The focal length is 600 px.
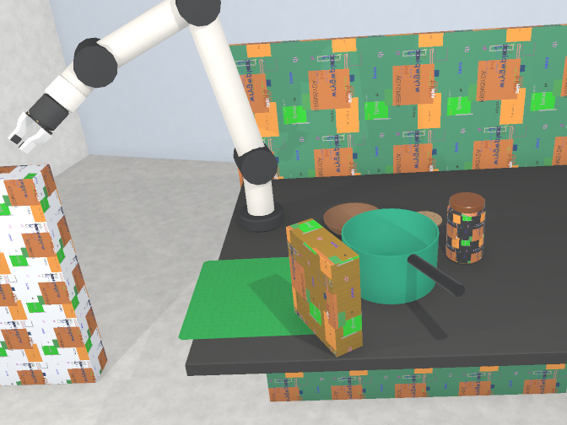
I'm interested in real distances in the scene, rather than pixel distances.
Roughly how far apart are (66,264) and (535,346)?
1.674 metres

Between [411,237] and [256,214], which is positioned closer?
[411,237]

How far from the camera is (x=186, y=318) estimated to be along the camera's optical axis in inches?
48.38

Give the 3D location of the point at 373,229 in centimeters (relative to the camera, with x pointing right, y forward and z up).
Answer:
(20.1, 133.9, -3.9)

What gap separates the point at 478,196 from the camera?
50.14 inches

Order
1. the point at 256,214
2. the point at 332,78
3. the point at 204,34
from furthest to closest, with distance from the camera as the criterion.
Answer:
the point at 332,78, the point at 256,214, the point at 204,34

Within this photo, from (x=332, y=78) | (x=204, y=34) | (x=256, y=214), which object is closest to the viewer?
(x=204, y=34)

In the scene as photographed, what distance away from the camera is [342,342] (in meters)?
1.072

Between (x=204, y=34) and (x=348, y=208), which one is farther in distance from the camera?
(x=348, y=208)

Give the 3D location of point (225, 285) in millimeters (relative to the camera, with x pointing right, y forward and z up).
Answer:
(-125, 1320, -159)

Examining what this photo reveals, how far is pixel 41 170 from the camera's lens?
2.060 m

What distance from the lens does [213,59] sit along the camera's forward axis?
4.338 ft

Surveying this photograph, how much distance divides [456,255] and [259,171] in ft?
1.640

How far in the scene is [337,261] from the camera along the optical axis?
3.271 feet

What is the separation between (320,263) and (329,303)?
2.87 inches

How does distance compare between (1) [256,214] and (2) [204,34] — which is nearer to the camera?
(2) [204,34]

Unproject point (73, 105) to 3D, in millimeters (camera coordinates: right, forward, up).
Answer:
(-451, 1326, 230)

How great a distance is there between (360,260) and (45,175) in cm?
132.4

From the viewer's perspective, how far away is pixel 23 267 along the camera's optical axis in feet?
7.105

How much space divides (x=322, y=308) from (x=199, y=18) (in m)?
0.651

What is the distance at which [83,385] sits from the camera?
239.9 cm

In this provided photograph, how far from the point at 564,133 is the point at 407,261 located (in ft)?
2.670

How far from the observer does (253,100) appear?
66.37 inches
